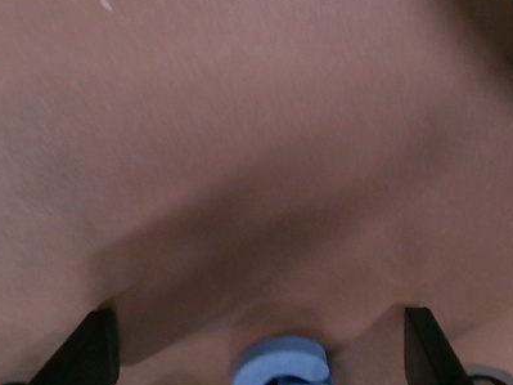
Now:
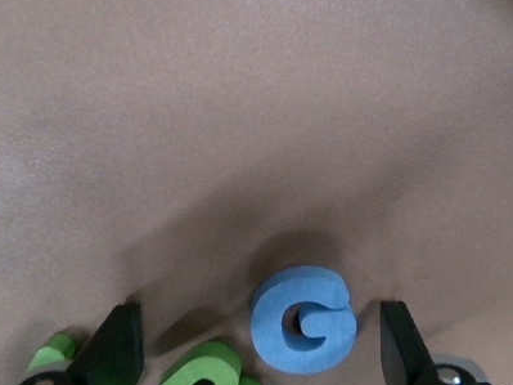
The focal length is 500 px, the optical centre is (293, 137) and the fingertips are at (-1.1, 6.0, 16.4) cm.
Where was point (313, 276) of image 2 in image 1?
[293, 349]
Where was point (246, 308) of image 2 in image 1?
[225, 375]
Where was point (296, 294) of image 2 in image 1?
[276, 367]
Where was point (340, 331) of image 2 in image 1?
out of view
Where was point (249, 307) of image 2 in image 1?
[229, 375]
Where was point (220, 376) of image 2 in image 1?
out of view
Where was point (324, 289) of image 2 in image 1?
[304, 362]
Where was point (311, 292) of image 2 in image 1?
[291, 366]
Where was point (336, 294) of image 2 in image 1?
[315, 367]
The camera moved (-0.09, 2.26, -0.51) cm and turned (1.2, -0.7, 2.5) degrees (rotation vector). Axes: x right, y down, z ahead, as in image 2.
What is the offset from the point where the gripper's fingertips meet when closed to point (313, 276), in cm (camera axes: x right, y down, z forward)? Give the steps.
Match in image 1: (293, 349)
Lens distortion: small
Corrected for the turn = (293, 349) rotated by (-1.2, 0.7, -2.5) degrees = (309, 361)
Disparity in y = 361 − 276 = 85 px
Pixels from centre = 361 − 137 = 224 px
Depth = (focal length × move down − pixels from centre × move ahead) ÷ disparity = (500 × 2.26 − 224 × (-0.51)) ÷ 85 = (1130 − (-114.24)) ÷ 85 = 1244.24 ÷ 85 = 14.6 cm
Right of the camera = (x − centre x) × depth ÷ focal length = (313 − 293) × 14.6 ÷ 500 = 0.6 cm
Down from the camera = (y − centre y) × depth ÷ focal length = (276 − 137) × 14.6 ÷ 500 = 4.1 cm
Offset = (right, down, depth) − fingertips = (0.6, 4.1, 14.6) − (-1.1, 6.0, 16.4) = (1.7, -1.9, -1.8) cm
Would closing now pinch that exact spot? no
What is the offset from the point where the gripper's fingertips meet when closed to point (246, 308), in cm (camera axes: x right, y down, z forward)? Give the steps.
Match in image 1: (225, 375)
Lens distortion: small
Corrected for the turn = (225, 375) rotated by (-1.2, 0.7, -2.5) degrees = (241, 390)
Disparity in y = 390 − 308 = 82 px
Pixels from centre = 390 − 137 = 253 px
Depth = (focal length × move down − pixels from centre × move ahead) ÷ disparity = (500 × 2.26 − 253 × (-0.51)) ÷ 82 = (1130 − (-129.03)) ÷ 82 = 1259.03 ÷ 82 = 15.4 cm
Right of the camera = (x − centre x) × depth ÷ focal length = (246 − 293) × 15.4 ÷ 500 = -1.4 cm
Down from the camera = (y − centre y) × depth ÷ focal length = (308 − 137) × 15.4 ÷ 500 = 5.3 cm
Offset = (right, down, depth) − fingertips = (-1.4, 5.3, 15.4) − (-1.1, 6.0, 16.4) = (-0.3, -0.7, -1.0) cm
Would closing now pinch that exact spot? yes
